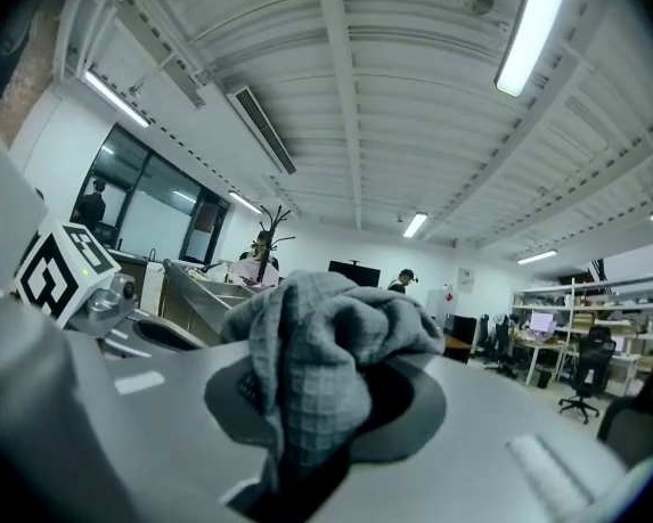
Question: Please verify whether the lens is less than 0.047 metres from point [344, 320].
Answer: no

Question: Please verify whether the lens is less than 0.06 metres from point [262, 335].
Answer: no

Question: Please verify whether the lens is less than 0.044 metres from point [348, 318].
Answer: no

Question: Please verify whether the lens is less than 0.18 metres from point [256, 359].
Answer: yes

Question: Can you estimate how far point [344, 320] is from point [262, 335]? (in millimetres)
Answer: From point [262, 335] to point [344, 320] it is 38 millimetres.

